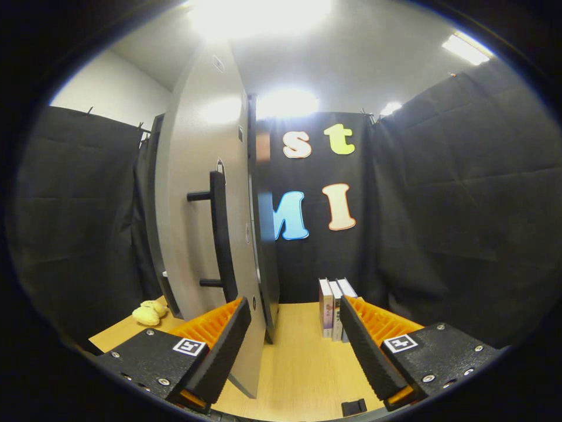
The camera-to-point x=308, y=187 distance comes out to 112.1 centimeters.
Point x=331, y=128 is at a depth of 118.3 centimeters.
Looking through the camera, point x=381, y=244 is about 102.0 centimeters away.
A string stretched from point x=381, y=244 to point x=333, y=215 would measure 36.3 centimeters.
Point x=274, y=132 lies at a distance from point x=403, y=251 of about 114.4 centimeters.
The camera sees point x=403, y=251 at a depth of 85.7 centimeters.
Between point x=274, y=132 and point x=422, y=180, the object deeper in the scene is point x=274, y=132.
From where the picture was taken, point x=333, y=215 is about 109.5 centimeters away.
